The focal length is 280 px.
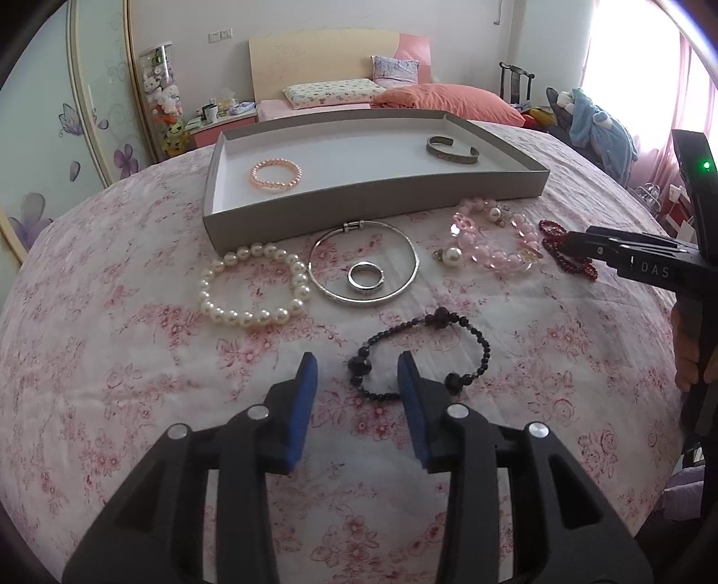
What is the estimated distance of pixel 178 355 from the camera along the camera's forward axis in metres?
0.13

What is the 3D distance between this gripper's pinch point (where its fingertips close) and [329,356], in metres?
0.01

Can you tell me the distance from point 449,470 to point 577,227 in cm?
28.4

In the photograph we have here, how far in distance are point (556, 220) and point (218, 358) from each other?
1.013 ft

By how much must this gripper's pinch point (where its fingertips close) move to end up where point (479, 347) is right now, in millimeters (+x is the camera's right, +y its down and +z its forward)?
(65, -6, 5)

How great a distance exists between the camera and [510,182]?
0.21 meters

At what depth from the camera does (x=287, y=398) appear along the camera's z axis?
8.3 cm

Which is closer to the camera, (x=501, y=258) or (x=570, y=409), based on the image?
(x=570, y=409)

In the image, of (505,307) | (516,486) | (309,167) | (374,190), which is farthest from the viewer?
(309,167)

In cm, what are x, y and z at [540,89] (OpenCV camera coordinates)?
(178.7, -199.8, 167.8)

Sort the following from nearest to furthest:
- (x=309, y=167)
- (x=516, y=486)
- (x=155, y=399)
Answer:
1. (x=516, y=486)
2. (x=155, y=399)
3. (x=309, y=167)

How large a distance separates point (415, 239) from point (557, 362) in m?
0.12

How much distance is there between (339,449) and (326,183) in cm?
20.8

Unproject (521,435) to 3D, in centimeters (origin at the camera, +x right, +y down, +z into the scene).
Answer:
(4.9, 4.2, 6.4)

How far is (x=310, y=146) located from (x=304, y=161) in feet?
0.14

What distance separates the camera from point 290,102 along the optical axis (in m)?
1.44

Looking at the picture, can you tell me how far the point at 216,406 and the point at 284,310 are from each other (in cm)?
6.1

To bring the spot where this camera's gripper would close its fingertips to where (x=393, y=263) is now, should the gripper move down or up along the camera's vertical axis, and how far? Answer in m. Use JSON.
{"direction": "up", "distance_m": 0.054}

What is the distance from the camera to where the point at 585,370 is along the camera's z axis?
0.12 metres

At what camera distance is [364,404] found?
0.12 m

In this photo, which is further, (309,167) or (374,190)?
(309,167)

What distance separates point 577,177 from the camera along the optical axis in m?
0.32

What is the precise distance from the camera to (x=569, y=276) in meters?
0.17

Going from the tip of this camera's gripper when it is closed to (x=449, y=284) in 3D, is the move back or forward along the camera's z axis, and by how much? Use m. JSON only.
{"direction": "forward", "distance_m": 0.032}

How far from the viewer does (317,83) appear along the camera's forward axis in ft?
5.11

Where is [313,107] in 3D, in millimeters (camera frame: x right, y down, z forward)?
(-278, -1167, 1437)
